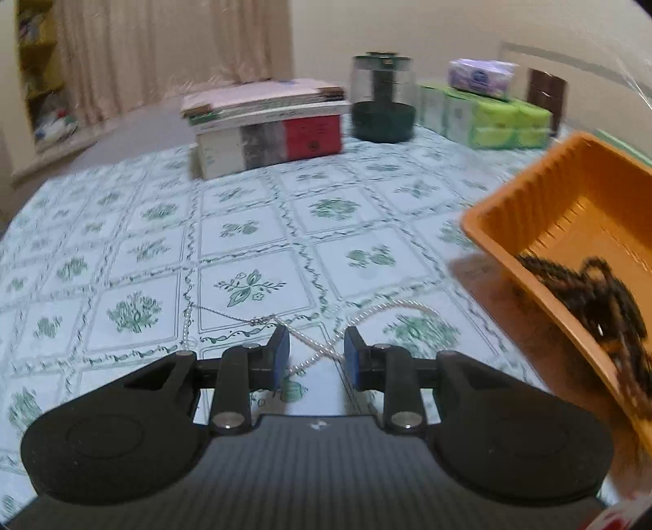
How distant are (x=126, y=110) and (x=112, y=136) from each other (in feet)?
3.566

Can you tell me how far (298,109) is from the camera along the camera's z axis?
38.2 cm

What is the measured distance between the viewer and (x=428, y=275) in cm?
22.4

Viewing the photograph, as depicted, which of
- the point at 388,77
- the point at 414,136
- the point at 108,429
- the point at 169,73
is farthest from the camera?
the point at 169,73

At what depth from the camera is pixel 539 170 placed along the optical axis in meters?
0.201

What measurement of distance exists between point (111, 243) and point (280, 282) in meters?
0.208

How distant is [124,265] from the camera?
0.248 m

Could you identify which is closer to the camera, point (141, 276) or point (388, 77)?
point (141, 276)

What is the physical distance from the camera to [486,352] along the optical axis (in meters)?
0.166

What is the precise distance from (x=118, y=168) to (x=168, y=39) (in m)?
1.530

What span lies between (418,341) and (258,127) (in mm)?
347

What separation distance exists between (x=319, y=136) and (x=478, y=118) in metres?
0.276

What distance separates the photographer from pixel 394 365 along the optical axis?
0.284 ft

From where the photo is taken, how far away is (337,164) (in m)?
0.398

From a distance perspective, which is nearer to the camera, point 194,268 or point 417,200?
point 194,268

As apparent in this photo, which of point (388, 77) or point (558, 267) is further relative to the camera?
point (388, 77)

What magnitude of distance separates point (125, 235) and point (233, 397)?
0.301m

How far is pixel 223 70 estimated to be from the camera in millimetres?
1580

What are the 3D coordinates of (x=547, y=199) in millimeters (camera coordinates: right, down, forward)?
(206, -54, 213)

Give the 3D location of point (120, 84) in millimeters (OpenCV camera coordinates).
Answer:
(-1221, -1076, 1347)

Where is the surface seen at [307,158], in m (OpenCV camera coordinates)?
(-0.018, -0.150, 0.438)

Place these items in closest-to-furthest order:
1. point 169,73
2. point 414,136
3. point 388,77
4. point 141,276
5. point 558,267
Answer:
point 558,267, point 141,276, point 388,77, point 414,136, point 169,73

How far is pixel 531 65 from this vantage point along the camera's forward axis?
1071 mm
